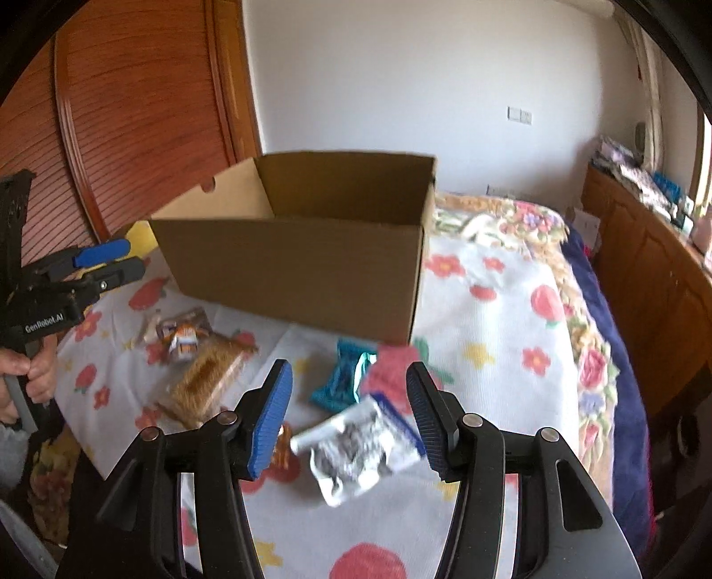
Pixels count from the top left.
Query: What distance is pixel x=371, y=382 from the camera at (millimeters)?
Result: The depth is 223 millimeters.
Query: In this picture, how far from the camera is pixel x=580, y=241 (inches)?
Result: It's 32.3 inches away.
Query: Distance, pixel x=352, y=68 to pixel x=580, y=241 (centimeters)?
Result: About 170.7 centimeters apart.
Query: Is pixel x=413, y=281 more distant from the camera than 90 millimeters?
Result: yes
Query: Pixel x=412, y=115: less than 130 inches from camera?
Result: yes
